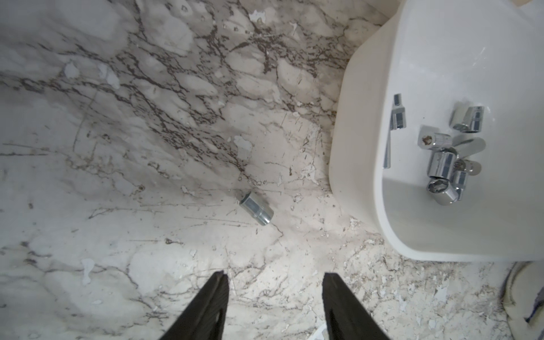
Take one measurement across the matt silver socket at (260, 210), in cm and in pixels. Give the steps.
Physical span ≈ 2.6 cm
Opposite edges: (245, 196), (270, 219)
Apparent span = √((270 − 245)² + (219 − 196)²) = 34 px
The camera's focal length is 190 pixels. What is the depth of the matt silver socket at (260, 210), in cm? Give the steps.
Distance from the camera = focal length × physical span / apparent span = 190 × 2.6 / 34 = 14.5 cm
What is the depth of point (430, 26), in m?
0.14
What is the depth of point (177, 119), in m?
0.13
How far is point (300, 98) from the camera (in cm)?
15.5
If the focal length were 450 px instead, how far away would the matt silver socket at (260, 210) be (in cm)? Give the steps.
Distance from the camera = focal length × physical span / apparent span = 450 × 2.6 / 34 = 34.4 cm
